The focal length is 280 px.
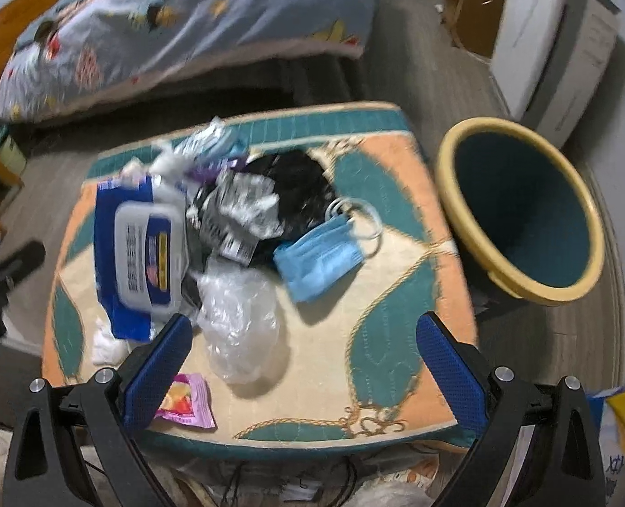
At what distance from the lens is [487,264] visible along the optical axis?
0.216 m

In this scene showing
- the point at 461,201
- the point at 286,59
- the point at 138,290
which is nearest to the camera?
the point at 138,290

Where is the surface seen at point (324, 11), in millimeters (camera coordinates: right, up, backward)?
(21, 353, -293)

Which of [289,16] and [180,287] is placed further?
[289,16]

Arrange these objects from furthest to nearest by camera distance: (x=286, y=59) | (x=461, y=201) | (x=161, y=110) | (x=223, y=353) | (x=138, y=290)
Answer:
(x=161, y=110), (x=286, y=59), (x=461, y=201), (x=138, y=290), (x=223, y=353)

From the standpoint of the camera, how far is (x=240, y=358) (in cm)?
19.2

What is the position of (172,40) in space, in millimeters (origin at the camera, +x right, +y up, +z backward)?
(-293, 447, -404)

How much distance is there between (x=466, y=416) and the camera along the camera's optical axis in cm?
6.6

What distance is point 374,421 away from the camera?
0.625 ft

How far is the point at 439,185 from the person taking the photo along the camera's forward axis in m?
0.260

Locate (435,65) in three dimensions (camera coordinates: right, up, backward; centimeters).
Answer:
(48.3, 71.5, -81.6)

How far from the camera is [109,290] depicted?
19.6 centimetres

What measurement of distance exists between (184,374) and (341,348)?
0.135 meters

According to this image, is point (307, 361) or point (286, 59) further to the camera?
point (286, 59)

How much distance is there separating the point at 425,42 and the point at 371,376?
1.368 meters

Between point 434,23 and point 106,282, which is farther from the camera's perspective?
point 434,23

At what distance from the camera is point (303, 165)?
0.851 ft

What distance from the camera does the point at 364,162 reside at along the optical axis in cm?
30.3

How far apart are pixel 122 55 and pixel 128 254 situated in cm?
64.6

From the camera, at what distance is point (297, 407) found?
201mm

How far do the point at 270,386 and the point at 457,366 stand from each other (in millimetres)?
174

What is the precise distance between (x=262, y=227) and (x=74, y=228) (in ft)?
1.049

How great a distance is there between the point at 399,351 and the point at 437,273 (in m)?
0.080
